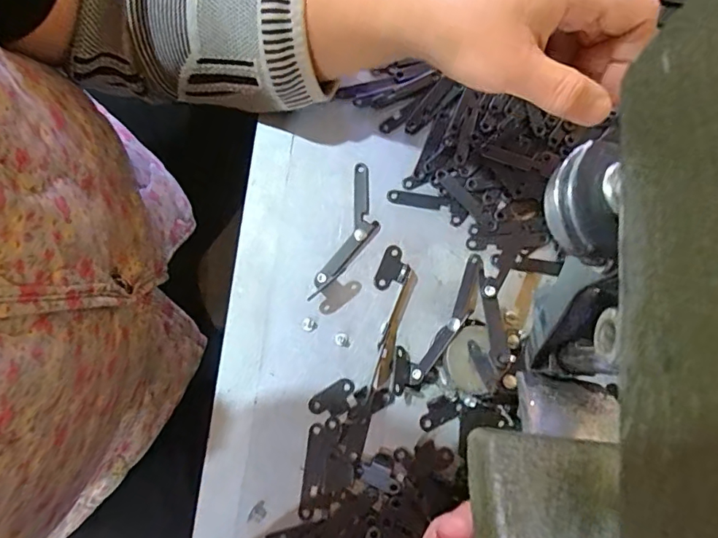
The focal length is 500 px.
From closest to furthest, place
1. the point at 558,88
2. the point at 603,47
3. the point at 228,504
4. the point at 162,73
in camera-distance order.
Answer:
the point at 558,88 < the point at 603,47 < the point at 228,504 < the point at 162,73

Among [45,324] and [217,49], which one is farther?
[217,49]

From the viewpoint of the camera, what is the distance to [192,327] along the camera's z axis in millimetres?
436

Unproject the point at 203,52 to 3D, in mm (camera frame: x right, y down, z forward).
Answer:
(-91, -126, 289)

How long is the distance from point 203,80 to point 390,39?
12.3 centimetres

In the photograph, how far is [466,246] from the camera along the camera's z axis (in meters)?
0.316

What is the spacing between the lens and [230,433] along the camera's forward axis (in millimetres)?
291

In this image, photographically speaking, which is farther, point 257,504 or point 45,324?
point 257,504

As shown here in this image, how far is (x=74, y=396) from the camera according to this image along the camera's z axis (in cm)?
26.8

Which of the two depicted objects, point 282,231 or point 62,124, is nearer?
point 62,124

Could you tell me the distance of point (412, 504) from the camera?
10.97 inches

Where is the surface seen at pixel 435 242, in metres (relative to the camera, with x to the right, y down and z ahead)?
(0.049, -0.017, 0.316)

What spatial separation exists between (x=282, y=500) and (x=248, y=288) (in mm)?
126

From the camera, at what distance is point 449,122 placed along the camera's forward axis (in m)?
0.325

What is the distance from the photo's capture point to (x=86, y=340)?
10.89 inches

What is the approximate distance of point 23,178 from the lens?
226mm

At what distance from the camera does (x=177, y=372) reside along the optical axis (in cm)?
41.3

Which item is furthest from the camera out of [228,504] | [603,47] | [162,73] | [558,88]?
[162,73]

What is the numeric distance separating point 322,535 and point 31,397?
0.549 feet

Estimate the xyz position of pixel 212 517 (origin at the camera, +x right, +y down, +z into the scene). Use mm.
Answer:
(-83, 141, 280)

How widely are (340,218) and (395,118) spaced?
7.9 cm

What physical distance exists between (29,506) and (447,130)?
0.318 meters

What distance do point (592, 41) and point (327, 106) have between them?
0.528 feet
